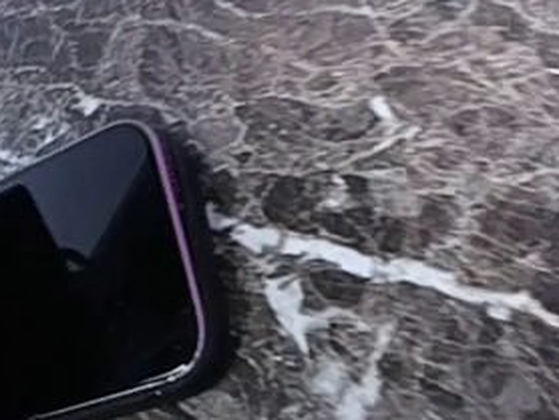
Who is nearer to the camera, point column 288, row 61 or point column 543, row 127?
Point column 543, row 127, by the look of it.

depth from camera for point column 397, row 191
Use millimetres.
Close to 167 millimetres.

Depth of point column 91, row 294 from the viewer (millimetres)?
It's about 176 millimetres away.

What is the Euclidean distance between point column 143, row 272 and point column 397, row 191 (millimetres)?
Roughly 66 millimetres.

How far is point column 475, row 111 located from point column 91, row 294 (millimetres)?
Around 109 millimetres.

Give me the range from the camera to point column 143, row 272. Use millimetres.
It's roughly 171 millimetres from the lens.

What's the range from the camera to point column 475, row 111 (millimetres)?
It's roughly 166 millimetres from the lens.

